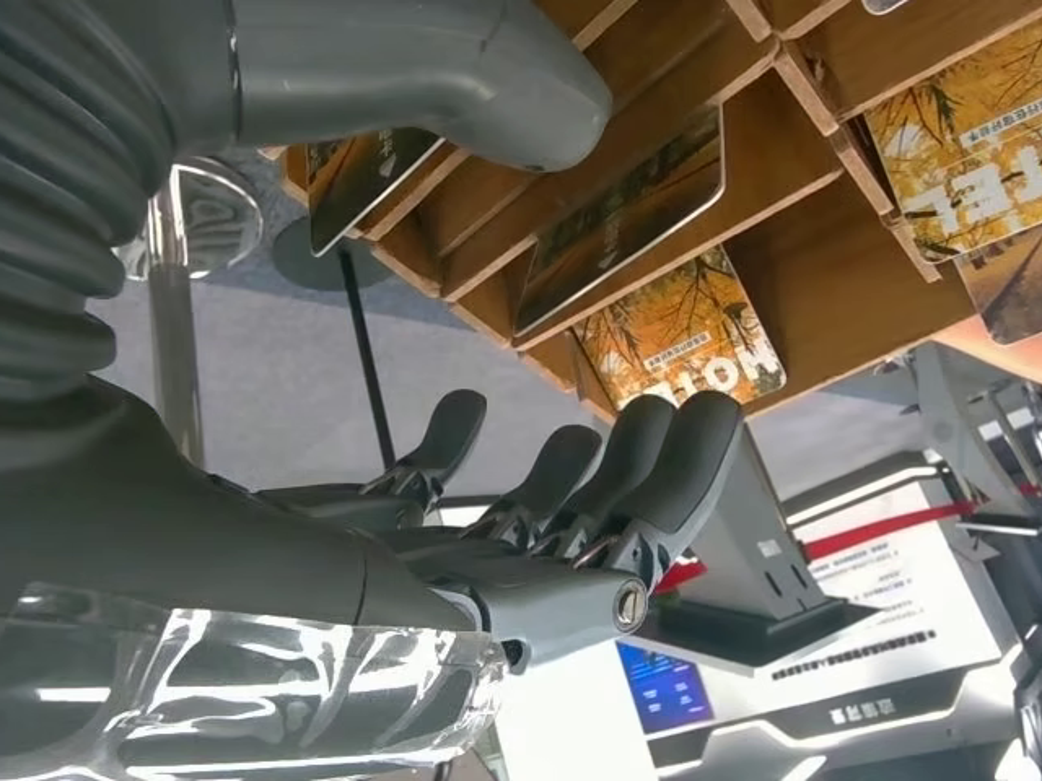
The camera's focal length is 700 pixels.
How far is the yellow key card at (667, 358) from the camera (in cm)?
20.7
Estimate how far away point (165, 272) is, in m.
1.189
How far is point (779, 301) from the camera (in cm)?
19.3
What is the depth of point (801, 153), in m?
0.153
